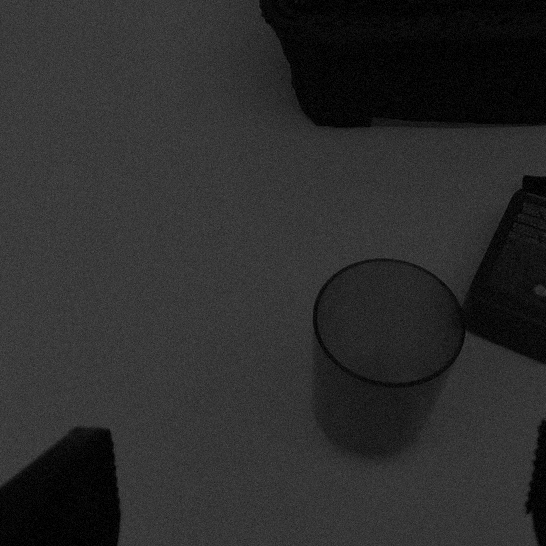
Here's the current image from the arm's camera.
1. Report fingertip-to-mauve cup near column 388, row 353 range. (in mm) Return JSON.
{"result_mm": 245}
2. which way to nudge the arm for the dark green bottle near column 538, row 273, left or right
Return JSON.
{"result": "right"}
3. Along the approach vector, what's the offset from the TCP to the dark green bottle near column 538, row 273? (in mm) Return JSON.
{"result_mm": 262}
